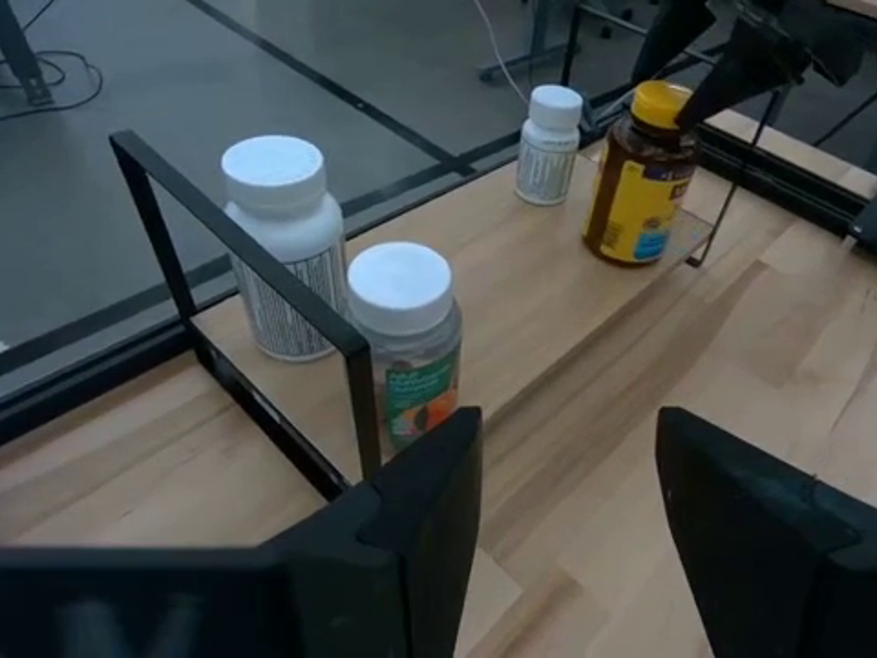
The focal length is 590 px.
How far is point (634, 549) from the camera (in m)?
0.378
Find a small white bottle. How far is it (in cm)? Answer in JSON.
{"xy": [549, 141], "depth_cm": 49.9}
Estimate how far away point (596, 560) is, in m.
0.370
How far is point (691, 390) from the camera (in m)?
0.480
